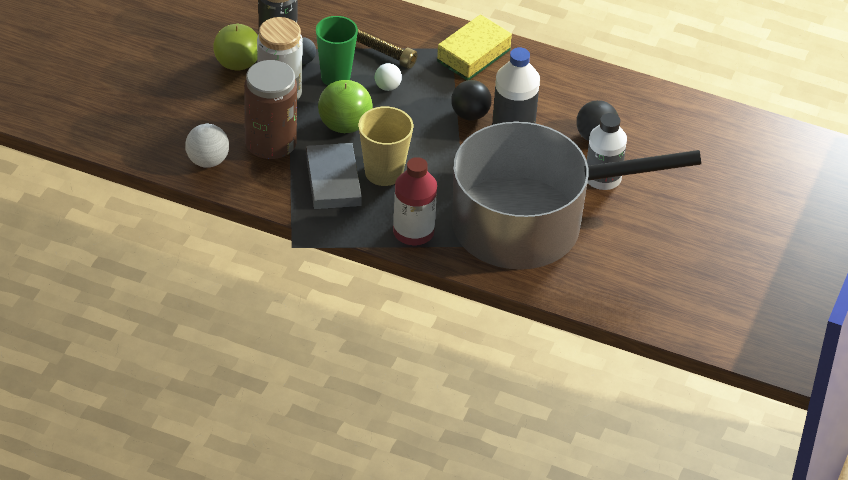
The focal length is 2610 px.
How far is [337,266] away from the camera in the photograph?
4838 millimetres

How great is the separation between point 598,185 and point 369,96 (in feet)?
1.246

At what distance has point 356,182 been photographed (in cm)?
395.1

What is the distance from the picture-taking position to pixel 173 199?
397.1 cm

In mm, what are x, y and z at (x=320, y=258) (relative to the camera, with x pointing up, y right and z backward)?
(-34, -193, -4851)

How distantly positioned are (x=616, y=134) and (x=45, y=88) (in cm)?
90.4

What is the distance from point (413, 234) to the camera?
12.717 ft

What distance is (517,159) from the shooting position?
3971 mm

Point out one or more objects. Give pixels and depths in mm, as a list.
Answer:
- bottle (415,204): 3830 mm
- ball (388,77): 4094 mm

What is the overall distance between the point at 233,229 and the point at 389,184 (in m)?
0.968

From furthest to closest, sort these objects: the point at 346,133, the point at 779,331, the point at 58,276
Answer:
the point at 58,276 → the point at 346,133 → the point at 779,331

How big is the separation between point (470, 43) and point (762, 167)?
507 millimetres

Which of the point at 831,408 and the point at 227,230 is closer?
the point at 831,408

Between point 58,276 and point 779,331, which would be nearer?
point 779,331

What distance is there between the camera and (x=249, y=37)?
4103mm

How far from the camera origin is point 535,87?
3.978 metres

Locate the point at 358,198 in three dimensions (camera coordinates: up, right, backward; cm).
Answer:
(6.3, -9.9, -393.2)

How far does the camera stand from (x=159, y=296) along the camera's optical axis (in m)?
4.768
